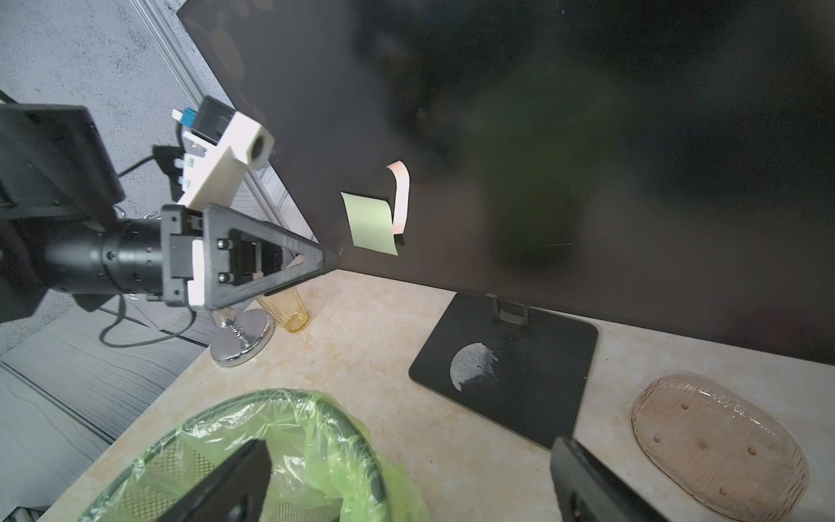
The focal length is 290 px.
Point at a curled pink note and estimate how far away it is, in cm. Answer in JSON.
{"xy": [398, 169], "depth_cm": 29.8}
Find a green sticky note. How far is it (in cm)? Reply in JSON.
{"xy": [369, 212], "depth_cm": 36.6}
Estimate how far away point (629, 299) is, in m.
0.260
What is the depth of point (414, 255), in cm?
38.0
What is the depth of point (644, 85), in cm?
16.5
